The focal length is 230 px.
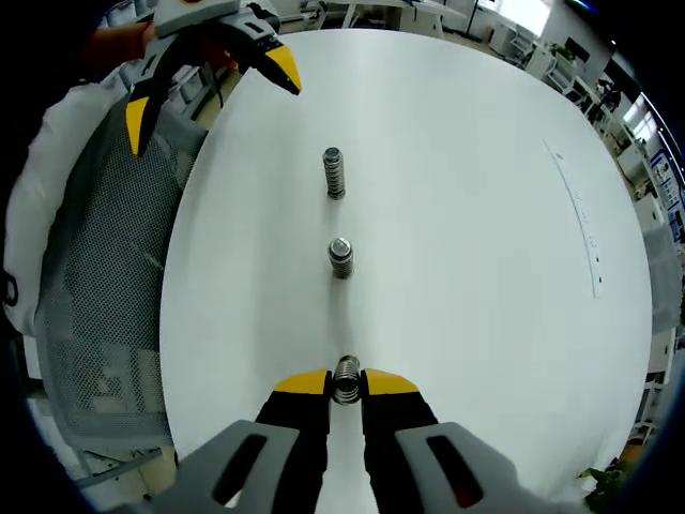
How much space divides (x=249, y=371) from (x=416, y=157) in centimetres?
27.7

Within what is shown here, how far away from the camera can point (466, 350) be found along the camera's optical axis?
0.570ft

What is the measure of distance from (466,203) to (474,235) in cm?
3.6

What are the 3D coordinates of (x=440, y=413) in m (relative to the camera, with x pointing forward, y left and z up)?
(0.159, -0.085, -0.134)

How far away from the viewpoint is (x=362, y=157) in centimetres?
22.7

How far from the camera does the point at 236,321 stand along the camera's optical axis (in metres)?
0.184

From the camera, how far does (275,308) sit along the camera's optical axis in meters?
0.187

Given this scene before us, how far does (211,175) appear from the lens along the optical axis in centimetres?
22.8

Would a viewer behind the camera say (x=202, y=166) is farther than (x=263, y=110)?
No

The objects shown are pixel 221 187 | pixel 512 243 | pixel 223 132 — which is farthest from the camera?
pixel 223 132

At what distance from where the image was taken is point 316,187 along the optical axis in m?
0.217

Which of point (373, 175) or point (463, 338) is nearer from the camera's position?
point (463, 338)

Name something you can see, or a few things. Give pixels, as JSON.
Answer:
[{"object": "mesh chair", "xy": [97, 322]}]

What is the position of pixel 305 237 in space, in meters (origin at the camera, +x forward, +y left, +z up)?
(0.203, 0.037, 0.026)

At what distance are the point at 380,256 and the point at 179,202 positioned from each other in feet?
0.935

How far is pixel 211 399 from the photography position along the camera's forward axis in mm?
163

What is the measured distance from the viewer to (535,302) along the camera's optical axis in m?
0.182

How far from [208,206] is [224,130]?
0.446 ft
